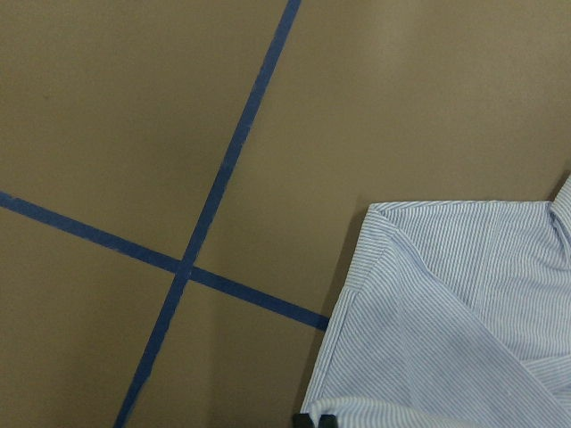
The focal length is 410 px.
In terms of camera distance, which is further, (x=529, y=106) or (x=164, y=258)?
(x=529, y=106)

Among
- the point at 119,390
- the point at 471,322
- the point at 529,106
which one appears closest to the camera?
the point at 119,390

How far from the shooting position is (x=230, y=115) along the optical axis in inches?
12.28

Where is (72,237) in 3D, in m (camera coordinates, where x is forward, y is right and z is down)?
(0.294, -0.151, 0.015)

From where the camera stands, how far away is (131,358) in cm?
28.7

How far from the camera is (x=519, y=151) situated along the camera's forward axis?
324mm

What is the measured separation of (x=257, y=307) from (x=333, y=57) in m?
0.20

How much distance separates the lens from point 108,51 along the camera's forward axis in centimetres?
31.2

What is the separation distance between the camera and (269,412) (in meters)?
0.29

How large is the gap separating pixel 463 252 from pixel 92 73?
1.011 feet

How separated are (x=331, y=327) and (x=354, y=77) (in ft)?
0.62

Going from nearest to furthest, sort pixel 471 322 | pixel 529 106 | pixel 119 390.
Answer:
pixel 119 390 < pixel 471 322 < pixel 529 106

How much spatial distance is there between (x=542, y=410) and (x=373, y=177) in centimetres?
20.8

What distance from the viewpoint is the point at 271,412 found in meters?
0.29

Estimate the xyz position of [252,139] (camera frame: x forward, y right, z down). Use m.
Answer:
(0.311, -0.025, -0.058)

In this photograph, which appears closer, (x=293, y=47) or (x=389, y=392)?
(x=389, y=392)

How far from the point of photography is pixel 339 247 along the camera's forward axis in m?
0.31

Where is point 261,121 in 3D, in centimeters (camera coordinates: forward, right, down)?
(31.3, -1.8, -7.2)

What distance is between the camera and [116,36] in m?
0.31

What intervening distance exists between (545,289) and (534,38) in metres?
0.20

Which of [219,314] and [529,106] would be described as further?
[529,106]

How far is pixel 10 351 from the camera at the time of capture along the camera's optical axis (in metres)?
0.28

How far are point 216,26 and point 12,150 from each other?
176 millimetres
